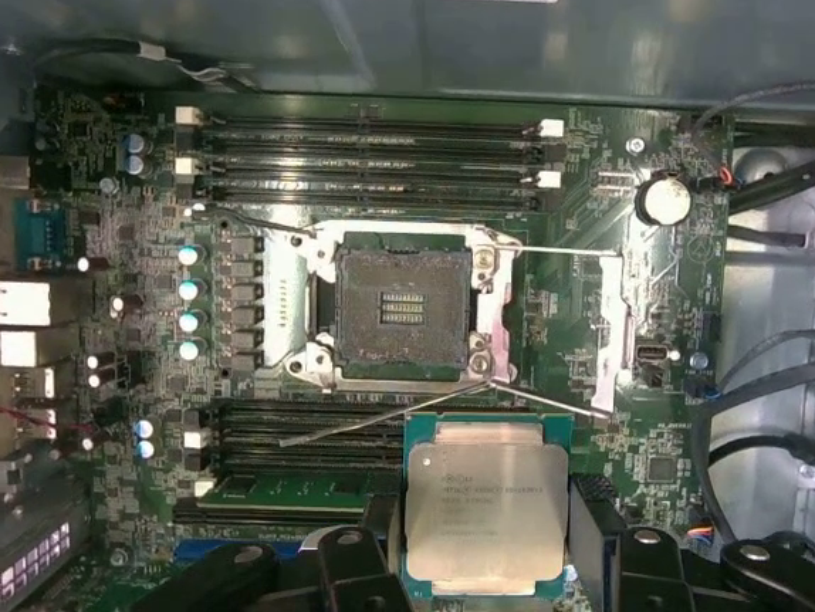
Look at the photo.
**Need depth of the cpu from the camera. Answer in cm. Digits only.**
14.5

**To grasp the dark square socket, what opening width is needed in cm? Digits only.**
5.8

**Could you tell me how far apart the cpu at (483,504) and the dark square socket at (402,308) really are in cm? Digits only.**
11.8

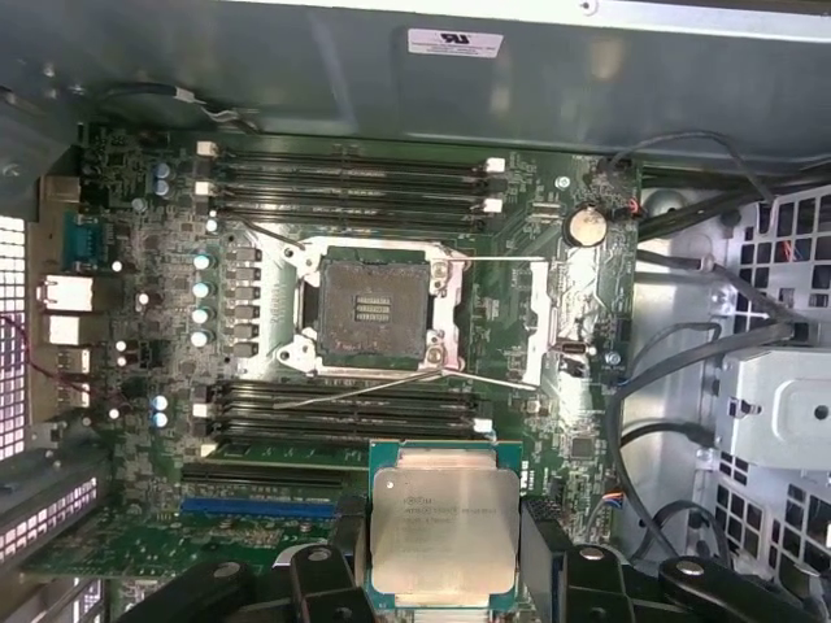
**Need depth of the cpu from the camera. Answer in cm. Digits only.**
14.5

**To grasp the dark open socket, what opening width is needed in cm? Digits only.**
5.9

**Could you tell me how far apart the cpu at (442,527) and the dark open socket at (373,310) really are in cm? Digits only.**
15.4

